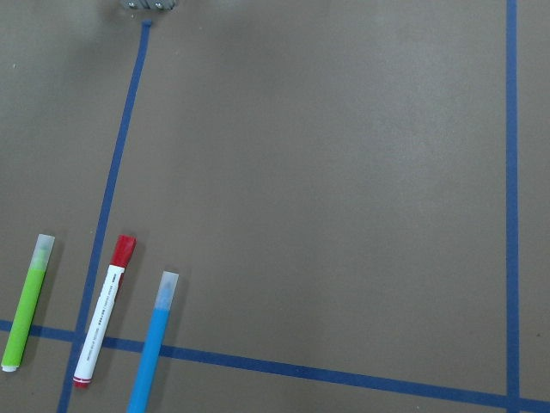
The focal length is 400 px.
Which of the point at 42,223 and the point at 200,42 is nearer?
the point at 42,223

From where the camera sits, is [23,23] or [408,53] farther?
[23,23]

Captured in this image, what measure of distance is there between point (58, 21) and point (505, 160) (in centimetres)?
53.2

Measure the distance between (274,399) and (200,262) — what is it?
5.60 inches

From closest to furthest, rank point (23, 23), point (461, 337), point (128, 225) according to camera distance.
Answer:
point (461, 337) → point (128, 225) → point (23, 23)

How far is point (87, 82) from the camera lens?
1.506 feet

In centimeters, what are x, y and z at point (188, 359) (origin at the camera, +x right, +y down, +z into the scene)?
(-8.1, 14.3, 36.9)

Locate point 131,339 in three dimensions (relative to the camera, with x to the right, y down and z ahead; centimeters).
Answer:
(-13.8, 12.9, 38.0)

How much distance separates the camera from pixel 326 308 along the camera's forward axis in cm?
36.6

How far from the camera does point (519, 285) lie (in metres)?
0.351

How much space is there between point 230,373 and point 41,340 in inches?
7.62

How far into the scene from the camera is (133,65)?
0.457 m

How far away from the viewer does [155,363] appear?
365mm

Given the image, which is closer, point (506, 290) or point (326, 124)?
point (506, 290)

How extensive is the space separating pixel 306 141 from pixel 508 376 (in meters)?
0.278

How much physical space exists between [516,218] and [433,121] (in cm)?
12.0

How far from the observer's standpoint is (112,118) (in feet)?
1.453

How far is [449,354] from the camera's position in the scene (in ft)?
1.128

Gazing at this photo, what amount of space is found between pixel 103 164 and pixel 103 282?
126mm

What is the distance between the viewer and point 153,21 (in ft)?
1.531

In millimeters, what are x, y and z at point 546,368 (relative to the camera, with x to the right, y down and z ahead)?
(229, 138, 332)

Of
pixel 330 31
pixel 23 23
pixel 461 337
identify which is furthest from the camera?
pixel 23 23

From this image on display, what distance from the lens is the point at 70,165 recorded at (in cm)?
43.5
